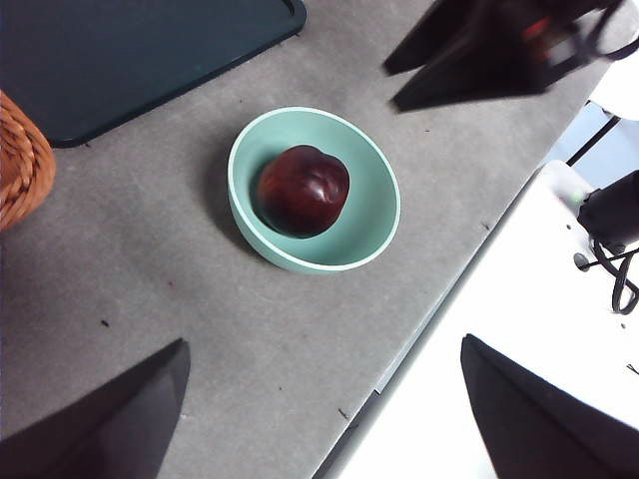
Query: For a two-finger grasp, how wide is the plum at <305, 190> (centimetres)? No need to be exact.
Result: 6 cm.
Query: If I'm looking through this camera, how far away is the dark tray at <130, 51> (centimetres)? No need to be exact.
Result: 34 cm.
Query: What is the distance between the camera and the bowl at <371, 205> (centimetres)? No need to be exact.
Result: 33 cm.
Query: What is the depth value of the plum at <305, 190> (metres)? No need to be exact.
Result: 0.29 m.
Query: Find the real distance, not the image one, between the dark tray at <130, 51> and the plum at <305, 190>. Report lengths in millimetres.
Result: 178 mm.
